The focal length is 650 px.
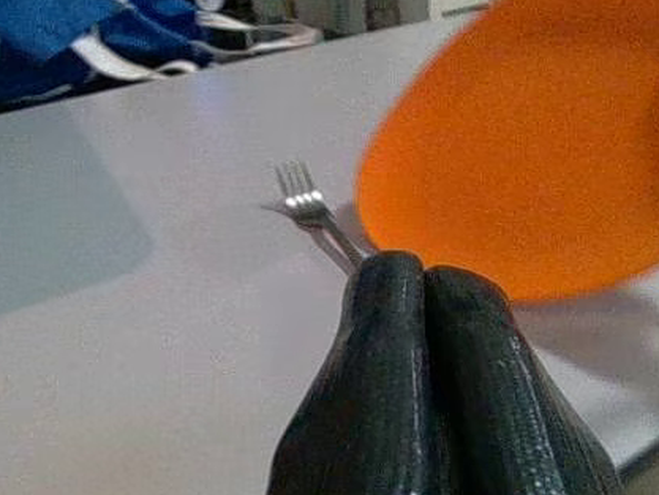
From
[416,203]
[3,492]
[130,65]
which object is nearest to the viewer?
[3,492]

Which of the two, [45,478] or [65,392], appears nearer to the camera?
[45,478]

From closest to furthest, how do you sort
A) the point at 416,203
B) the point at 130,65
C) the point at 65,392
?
the point at 65,392
the point at 416,203
the point at 130,65

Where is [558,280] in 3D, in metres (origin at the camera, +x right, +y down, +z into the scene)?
(0.115, 0.017, 0.315)

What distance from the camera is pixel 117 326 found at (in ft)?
1.142

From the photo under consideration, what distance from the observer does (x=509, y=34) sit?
405 millimetres

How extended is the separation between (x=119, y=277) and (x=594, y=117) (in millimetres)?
292

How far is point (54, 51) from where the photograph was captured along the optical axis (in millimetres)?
805

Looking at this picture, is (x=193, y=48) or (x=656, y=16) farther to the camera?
(x=193, y=48)

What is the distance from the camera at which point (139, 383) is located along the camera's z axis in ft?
1.001

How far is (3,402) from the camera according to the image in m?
0.303

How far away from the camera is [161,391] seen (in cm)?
29.8

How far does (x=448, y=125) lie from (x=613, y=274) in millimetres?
157

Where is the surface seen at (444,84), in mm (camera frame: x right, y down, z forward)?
(77, -109, 423)

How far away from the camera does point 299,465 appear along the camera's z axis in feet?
0.207

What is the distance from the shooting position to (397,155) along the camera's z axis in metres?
0.421

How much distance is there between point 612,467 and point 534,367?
13 millimetres

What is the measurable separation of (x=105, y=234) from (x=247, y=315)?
0.510ft

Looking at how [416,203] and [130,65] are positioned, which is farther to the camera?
[130,65]

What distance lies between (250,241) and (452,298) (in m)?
0.337

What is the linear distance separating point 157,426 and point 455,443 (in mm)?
239

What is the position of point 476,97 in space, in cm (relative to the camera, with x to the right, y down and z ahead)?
(9.5, -9.7, 40.8)

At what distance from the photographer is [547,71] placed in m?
0.381
